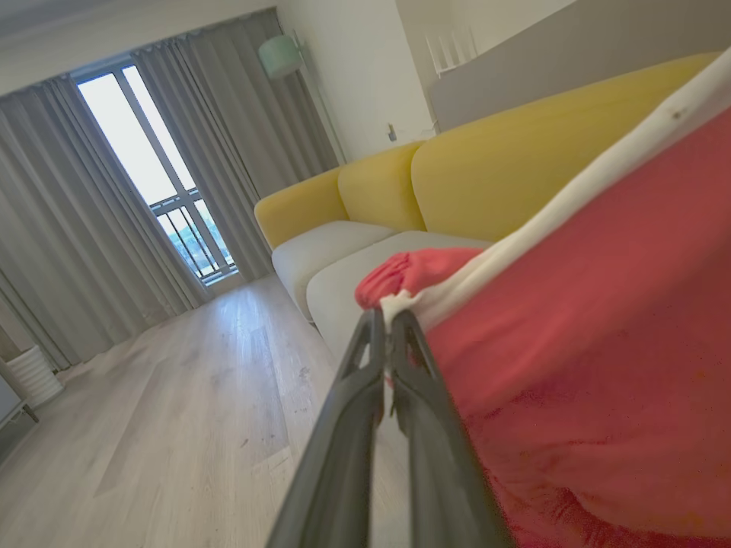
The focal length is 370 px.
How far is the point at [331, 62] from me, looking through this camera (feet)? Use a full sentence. In camera coordinates, the point at [331, 62] has a depth of 8.7 feet.
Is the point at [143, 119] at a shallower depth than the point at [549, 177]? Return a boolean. False
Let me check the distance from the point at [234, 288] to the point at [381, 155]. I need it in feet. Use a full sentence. As the crow flies, the point at [234, 288] to the point at [381, 155] is 7.2 feet.
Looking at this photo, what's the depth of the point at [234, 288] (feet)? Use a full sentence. Along the camera's viewing axis, the point at [234, 288] is 11.6 feet out.
